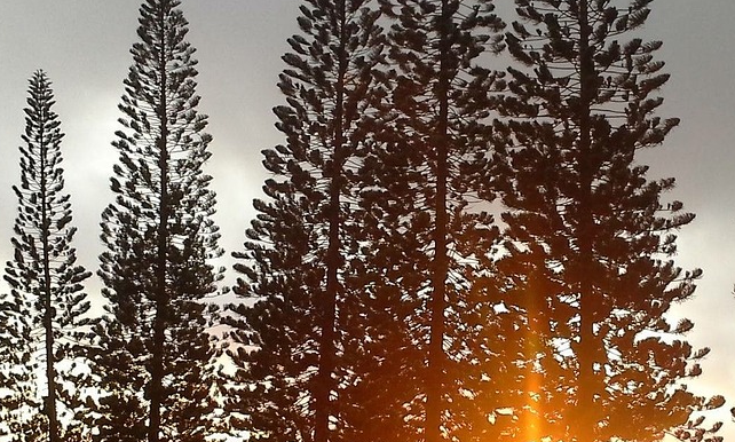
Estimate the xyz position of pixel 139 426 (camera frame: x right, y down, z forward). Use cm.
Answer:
(-779, 703, 3933)

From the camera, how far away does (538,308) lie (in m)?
30.5

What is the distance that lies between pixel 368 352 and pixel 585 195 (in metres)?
8.38

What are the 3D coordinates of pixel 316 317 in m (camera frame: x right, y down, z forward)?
(-1.51, 2.90, 34.27)

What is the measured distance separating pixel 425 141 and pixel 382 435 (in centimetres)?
889

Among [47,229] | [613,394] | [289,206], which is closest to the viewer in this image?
[613,394]

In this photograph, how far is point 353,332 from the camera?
1346 inches

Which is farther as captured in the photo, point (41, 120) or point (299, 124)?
point (41, 120)

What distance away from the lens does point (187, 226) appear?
40017 millimetres

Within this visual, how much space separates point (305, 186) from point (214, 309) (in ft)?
24.6

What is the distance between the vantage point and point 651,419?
94.8ft

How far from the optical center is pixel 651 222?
30110mm

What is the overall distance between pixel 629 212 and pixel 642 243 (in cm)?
94

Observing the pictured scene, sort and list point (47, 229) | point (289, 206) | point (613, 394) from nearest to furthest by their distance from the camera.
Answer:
point (613, 394) < point (289, 206) < point (47, 229)

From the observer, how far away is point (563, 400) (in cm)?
2929

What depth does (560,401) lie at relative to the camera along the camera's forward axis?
1157 inches

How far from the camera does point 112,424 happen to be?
40.0 metres

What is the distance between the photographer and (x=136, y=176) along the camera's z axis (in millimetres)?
39849

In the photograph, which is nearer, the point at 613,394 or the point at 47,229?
the point at 613,394

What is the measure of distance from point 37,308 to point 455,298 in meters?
18.5

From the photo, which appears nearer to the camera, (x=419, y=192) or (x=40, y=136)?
(x=419, y=192)

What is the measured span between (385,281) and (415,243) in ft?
5.08

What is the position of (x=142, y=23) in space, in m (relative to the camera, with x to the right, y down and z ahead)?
(-7.85, -6.89, 41.11)
